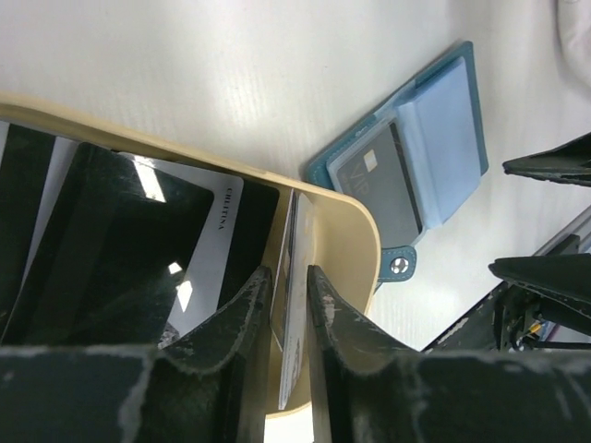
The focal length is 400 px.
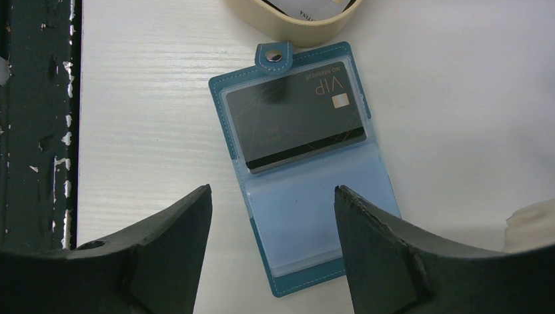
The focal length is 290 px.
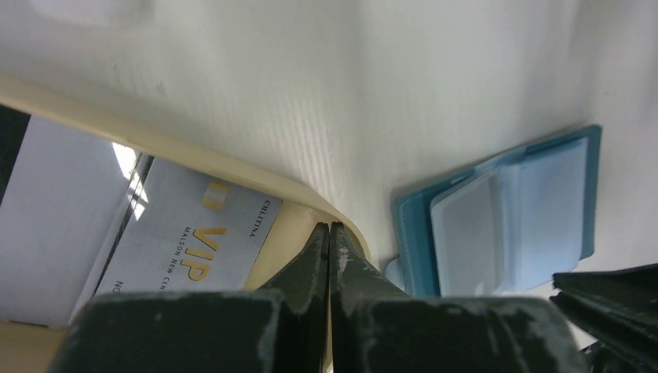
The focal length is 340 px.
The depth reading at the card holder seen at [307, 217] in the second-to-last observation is 193 mm.
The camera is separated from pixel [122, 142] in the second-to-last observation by 196 mm.
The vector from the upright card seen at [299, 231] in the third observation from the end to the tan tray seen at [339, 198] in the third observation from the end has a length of 25 mm.
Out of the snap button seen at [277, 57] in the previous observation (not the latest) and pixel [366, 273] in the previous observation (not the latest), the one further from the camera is the snap button seen at [277, 57] in the previous observation (not the latest).
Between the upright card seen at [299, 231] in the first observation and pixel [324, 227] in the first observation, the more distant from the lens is pixel [324, 227] in the first observation.
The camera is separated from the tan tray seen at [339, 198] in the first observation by 170 mm.
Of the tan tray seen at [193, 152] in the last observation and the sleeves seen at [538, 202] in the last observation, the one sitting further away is the sleeves.
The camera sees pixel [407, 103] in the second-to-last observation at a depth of 213 mm.
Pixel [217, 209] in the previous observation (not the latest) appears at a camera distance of 200 mm.
